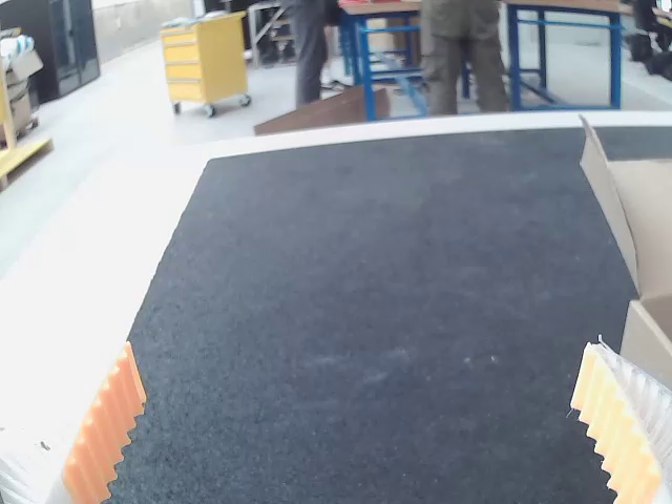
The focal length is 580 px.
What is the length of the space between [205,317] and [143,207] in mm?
357

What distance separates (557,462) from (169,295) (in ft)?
1.30

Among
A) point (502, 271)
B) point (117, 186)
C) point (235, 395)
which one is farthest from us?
point (117, 186)

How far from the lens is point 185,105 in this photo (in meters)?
4.96

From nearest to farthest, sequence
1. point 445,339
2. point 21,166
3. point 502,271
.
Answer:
point 445,339 < point 502,271 < point 21,166

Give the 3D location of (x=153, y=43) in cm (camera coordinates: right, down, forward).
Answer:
(-336.2, -353.1, 818.2)

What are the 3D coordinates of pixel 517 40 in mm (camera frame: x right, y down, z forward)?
(838, -1202, 2832)

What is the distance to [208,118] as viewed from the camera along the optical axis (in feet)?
14.52

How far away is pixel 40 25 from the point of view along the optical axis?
5840mm

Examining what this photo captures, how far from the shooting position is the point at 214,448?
361 mm

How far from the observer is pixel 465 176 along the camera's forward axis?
2.529 feet

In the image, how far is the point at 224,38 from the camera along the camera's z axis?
14.095 feet

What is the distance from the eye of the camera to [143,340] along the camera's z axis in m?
0.48

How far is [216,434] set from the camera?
1.226 feet

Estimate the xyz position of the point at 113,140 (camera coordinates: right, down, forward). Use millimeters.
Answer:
(-2008, -989, 4207)

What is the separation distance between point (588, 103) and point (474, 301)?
385.3 centimetres

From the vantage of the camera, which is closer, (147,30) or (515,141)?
(515,141)

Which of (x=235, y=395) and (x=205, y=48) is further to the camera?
(x=205, y=48)

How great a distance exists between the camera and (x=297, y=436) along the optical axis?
37.1cm

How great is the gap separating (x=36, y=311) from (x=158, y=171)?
0.42 m

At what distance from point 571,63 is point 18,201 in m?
5.17

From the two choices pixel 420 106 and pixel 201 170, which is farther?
pixel 420 106

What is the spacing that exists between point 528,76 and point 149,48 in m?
6.44
